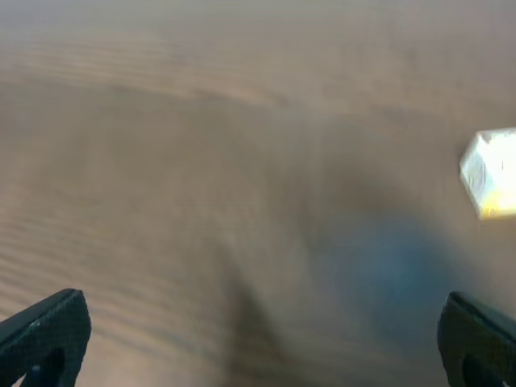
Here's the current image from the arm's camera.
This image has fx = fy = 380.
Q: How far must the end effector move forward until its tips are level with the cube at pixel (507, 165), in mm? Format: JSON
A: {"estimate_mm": 110}
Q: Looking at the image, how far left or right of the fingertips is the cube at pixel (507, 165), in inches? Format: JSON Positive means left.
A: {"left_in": -5.1}
